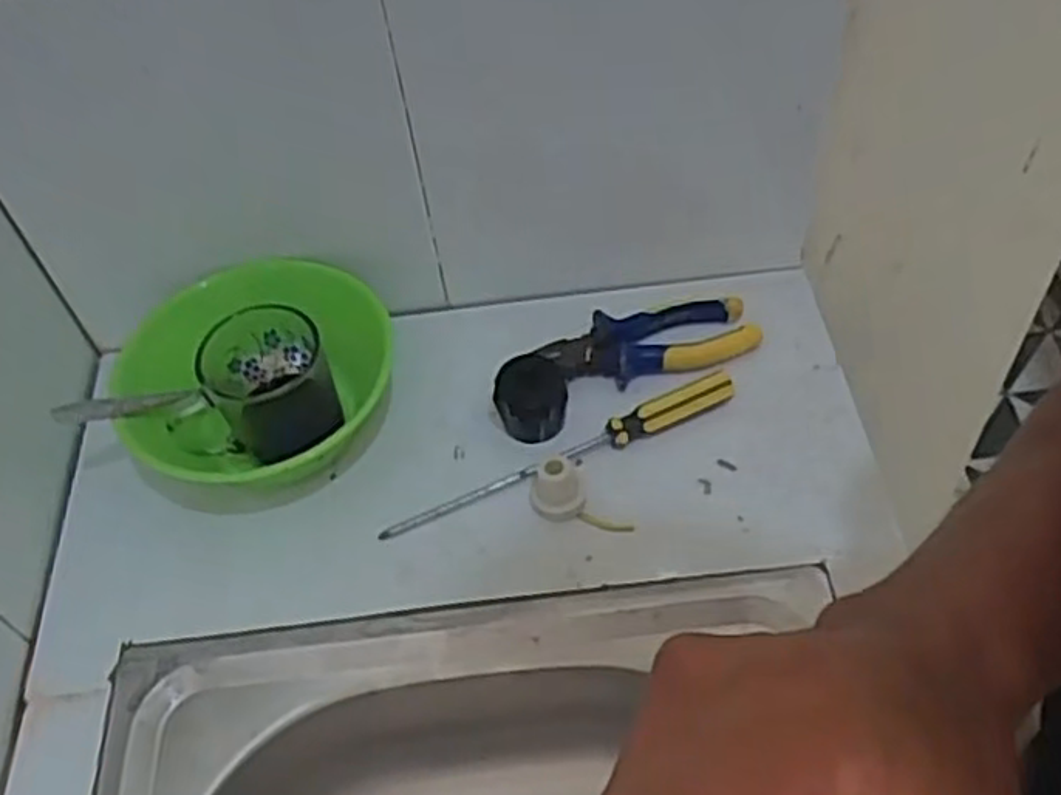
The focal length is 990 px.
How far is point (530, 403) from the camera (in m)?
0.600
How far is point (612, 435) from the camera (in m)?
0.591
